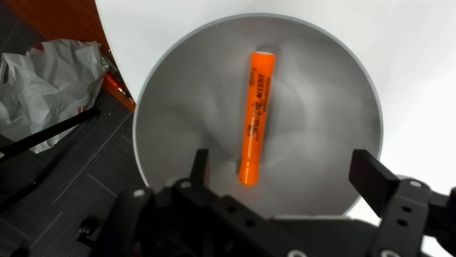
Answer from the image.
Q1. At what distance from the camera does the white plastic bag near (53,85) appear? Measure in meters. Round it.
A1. 0.75m

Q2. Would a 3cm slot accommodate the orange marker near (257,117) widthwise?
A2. yes

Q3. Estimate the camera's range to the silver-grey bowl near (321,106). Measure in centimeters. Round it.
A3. 22cm

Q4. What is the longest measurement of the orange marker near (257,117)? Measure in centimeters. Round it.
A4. 12cm

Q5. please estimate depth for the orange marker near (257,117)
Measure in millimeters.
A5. 215mm

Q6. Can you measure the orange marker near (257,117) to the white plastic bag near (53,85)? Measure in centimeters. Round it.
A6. 77cm

